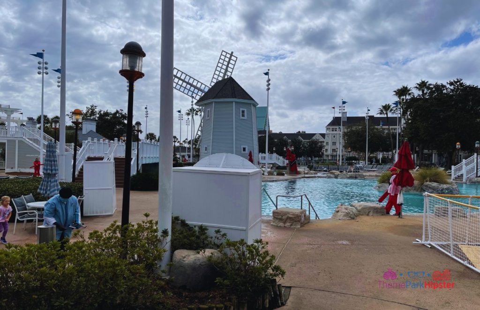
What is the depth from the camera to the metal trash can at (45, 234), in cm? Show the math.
Edges: (46, 225), (46, 243)
True size across the view ≈ 24.3 cm
Apparent size = 243 - 225 = 18 px
Focal length ≈ 310 px
Depth = focal length * true size / apparent size = 310 * 24.3 / 18 = 418.5 cm
